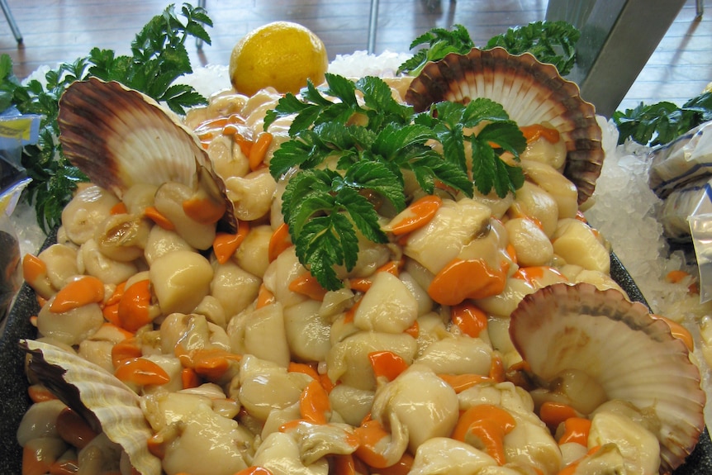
### The serrated green leaf at pixel (377,182) — how wide is it in reality?
(A) 63 mm (B) 33 mm
(B) 33 mm

### Nearer to camera: the serrated green leaf at pixel (377,182), or the scallop shell at pixel (519,102)?
(A) the serrated green leaf (B) the scallop shell
(A) the serrated green leaf

### real length of the scallop shell at pixel (519,102)?
(A) 51 mm (B) 78 mm (C) 119 mm
(C) 119 mm

